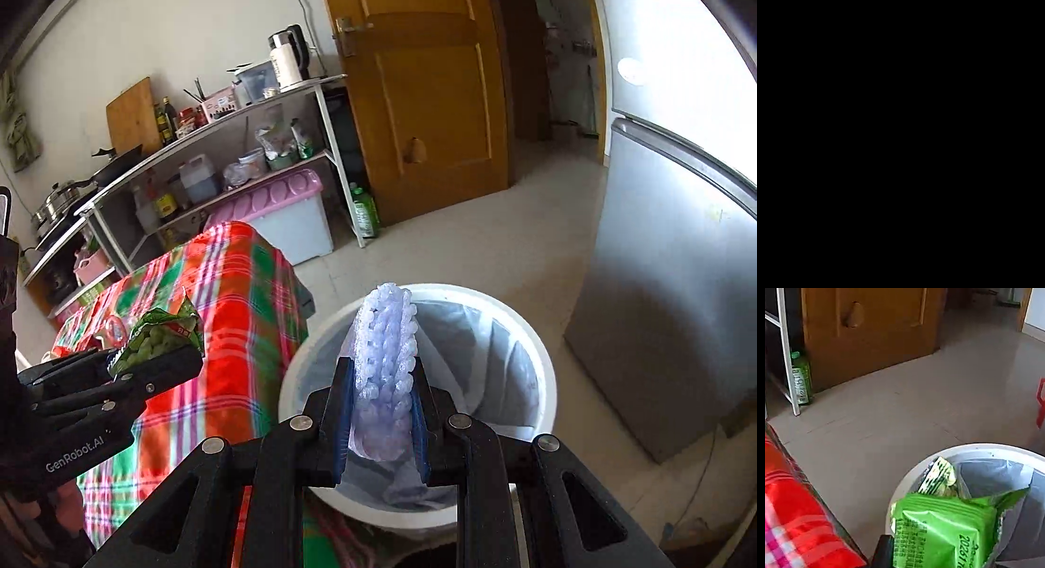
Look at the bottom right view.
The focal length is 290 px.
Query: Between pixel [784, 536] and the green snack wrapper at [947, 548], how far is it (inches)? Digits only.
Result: 5.6
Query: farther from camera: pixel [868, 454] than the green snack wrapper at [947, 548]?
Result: Yes
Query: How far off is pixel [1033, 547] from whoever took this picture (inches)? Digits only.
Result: 14.2
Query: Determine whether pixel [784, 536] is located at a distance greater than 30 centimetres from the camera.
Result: No
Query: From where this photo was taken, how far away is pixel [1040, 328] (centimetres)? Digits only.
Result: 220.9
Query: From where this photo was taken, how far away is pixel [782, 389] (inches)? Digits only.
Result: 47.1
